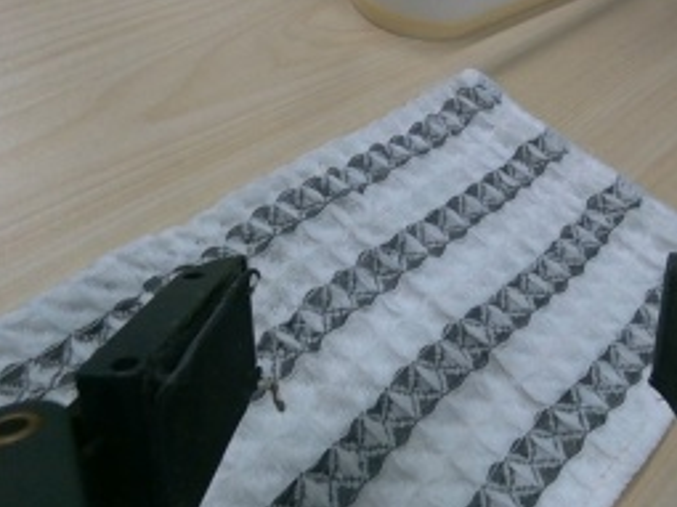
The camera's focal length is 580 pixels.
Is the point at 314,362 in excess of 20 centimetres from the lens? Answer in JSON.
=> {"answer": false}
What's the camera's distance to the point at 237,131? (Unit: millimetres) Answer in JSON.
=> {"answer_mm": 215}
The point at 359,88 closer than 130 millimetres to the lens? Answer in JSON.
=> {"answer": false}
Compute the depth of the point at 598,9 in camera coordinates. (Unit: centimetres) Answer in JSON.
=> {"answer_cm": 29.4}
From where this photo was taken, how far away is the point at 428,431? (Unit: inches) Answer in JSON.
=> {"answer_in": 5.8}
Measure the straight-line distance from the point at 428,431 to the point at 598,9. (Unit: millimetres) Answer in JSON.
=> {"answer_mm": 259}
